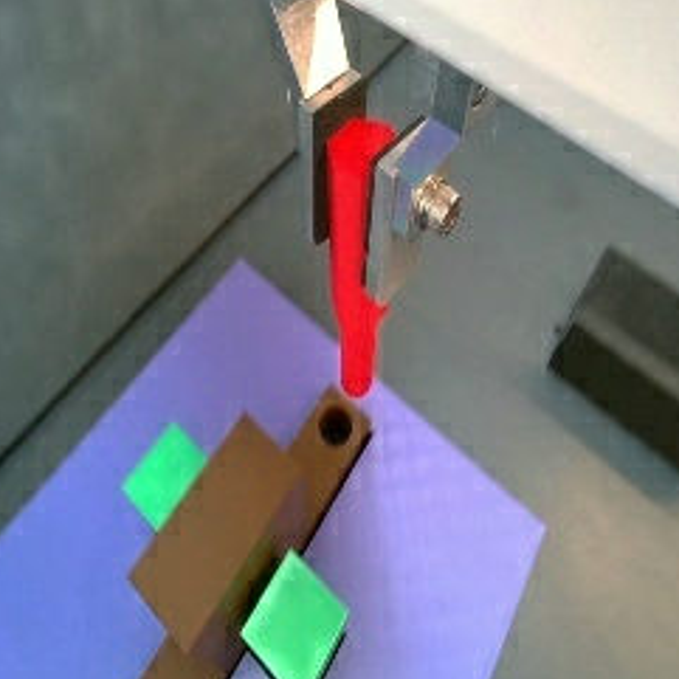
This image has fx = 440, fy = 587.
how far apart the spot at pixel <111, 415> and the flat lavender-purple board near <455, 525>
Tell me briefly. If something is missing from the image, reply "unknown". Estimated: 8.0 inches.
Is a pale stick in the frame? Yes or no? No.
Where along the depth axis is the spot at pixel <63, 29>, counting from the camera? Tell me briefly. 12.0 inches, roughly.
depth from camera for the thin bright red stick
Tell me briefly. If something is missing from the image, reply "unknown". 5.6 inches from the camera.
